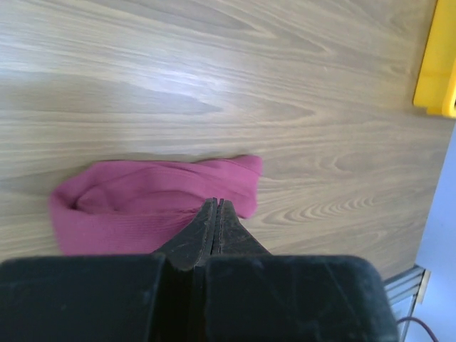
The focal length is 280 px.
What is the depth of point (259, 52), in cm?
28.4
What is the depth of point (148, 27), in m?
0.223
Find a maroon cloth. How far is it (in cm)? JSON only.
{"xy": [122, 206], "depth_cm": 23.7}
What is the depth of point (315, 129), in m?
0.356
